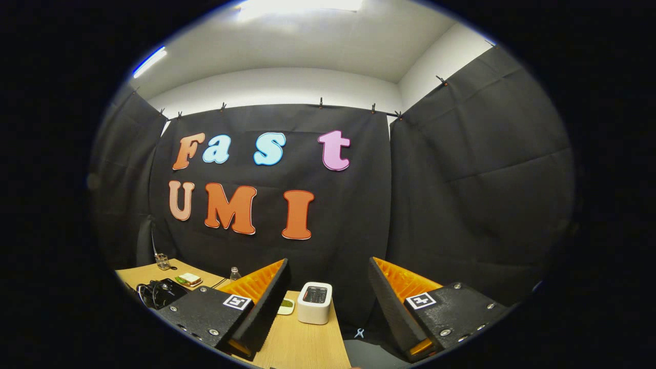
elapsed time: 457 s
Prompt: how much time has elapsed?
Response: 457 seconds have elapsed.

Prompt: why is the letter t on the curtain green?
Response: it isn't green, the letter t is pink.

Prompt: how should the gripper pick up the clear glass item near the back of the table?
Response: close the jaws slowly and grip it gently, since it could break or tip over.

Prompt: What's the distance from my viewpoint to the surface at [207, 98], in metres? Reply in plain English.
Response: The surface at [207, 98] appears at a camera distance of 1.426 m.

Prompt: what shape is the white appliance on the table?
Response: it's a boxy shape with rounded corners.

